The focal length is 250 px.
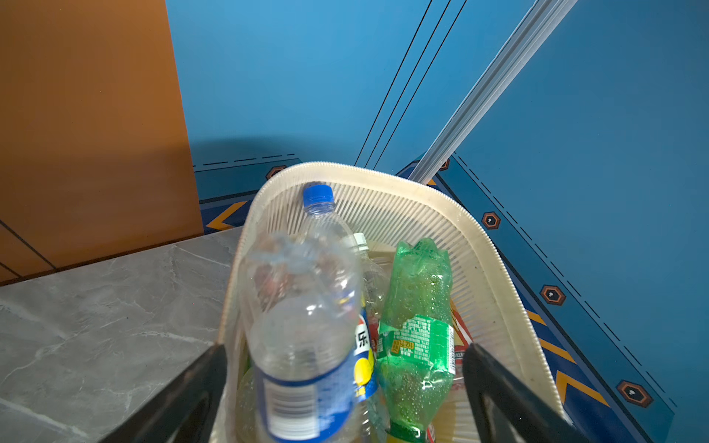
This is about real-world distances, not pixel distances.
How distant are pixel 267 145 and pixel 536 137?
21.27 inches

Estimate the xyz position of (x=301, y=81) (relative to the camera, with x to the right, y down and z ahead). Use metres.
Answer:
(-0.062, -0.176, 0.344)

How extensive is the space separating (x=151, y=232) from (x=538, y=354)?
0.538 m

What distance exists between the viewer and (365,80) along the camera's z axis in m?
0.400

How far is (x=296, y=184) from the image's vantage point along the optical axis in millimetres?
241

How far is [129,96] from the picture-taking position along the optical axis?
0.260 m

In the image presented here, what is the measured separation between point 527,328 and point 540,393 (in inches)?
1.75

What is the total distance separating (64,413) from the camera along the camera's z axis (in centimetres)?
29.7

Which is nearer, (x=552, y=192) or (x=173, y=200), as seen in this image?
(x=173, y=200)

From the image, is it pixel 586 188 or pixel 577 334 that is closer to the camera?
pixel 586 188

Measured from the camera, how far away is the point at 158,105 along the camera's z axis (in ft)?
0.917

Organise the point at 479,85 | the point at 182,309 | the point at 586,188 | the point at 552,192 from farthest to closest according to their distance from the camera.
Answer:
1. the point at 479,85
2. the point at 552,192
3. the point at 586,188
4. the point at 182,309

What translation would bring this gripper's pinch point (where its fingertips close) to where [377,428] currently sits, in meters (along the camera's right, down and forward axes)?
(0.025, 0.103, 0.100)

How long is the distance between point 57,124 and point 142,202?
0.137 metres

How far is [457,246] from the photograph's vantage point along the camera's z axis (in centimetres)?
28.8

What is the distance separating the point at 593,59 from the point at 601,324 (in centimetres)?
46.8

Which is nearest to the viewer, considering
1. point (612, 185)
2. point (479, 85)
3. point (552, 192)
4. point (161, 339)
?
point (161, 339)

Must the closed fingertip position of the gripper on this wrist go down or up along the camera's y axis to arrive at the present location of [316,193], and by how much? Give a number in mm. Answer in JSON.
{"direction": "up", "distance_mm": 72}

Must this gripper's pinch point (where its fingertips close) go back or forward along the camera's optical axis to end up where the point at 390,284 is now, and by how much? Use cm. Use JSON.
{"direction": "forward", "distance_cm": 13.4}

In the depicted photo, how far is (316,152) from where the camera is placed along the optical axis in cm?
47.7

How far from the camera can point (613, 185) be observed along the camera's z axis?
0.443m

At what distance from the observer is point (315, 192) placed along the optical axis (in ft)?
0.795

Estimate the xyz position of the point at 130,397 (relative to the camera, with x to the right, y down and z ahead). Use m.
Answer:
(-0.280, 0.220, 0.323)

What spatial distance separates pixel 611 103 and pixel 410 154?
0.374 m

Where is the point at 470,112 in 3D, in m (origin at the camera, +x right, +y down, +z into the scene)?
(0.297, -0.233, 0.593)

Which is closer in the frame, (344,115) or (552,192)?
(344,115)

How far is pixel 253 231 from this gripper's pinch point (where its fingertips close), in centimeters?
12.3
